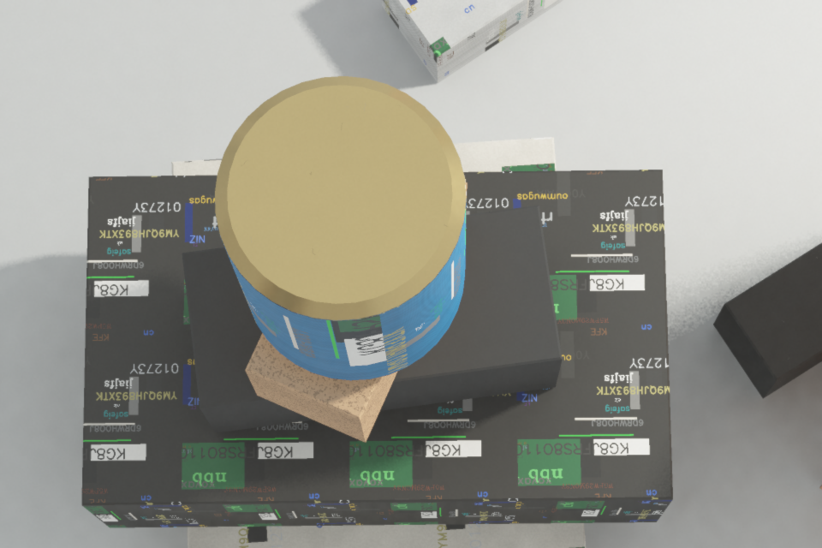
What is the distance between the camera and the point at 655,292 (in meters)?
0.92

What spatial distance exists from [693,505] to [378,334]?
318 millimetres

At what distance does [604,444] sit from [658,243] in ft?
0.27

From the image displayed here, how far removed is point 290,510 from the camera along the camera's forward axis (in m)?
0.93

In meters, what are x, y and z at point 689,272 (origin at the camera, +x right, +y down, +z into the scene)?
(0.119, -0.001, 1.026)

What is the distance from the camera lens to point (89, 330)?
0.92 meters

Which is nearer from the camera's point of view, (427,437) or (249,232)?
(249,232)

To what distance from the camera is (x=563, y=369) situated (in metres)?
0.91

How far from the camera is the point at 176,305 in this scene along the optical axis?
0.92 metres

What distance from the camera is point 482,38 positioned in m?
1.03

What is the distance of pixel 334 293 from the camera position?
693mm

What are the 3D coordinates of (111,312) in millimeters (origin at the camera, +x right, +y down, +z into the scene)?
(-115, 15, 920)

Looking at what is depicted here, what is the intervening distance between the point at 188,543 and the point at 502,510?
5.33 inches

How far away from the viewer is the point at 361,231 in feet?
2.29

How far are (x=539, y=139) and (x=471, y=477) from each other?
0.574ft

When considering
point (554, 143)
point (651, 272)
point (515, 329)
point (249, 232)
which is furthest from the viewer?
point (554, 143)

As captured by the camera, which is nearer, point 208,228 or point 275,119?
point 275,119
